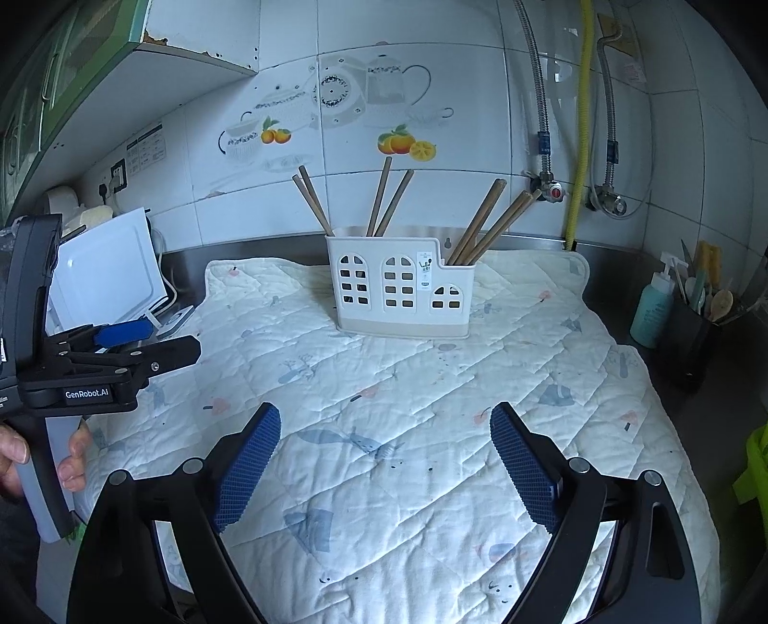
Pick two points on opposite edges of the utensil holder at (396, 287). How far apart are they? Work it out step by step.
True span ≈ 18.7 cm
Edge pixels: (332, 282), (473, 282)
Span in pixels = 473 - 332 = 141 px
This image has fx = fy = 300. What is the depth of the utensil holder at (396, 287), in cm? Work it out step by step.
Depth = focal length × true span / span in pixels = 300 × 18.7 / 141 = 39.8 cm
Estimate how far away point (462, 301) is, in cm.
37.7
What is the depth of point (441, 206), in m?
0.484
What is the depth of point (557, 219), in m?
0.453
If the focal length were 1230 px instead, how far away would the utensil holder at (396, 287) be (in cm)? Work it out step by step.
Depth = focal length × true span / span in pixels = 1230 × 18.7 / 141 = 163.1 cm
